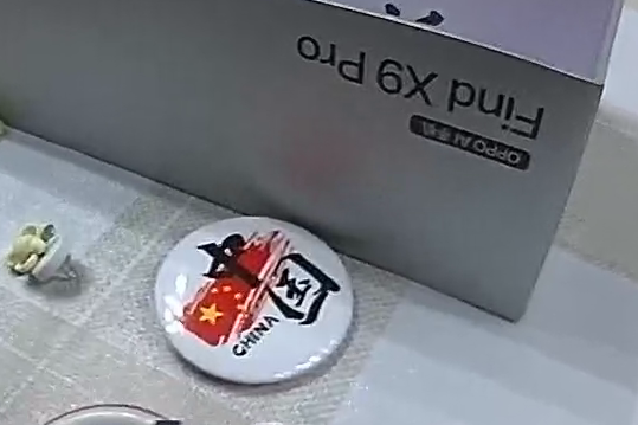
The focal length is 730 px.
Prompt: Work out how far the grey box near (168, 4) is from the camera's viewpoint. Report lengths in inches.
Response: 5.6 inches.

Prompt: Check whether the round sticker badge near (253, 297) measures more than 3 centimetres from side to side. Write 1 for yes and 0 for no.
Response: 1

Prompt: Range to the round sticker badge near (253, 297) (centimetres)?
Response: 15.3 centimetres.

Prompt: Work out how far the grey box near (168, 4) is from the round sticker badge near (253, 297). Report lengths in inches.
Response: 2.5 inches.

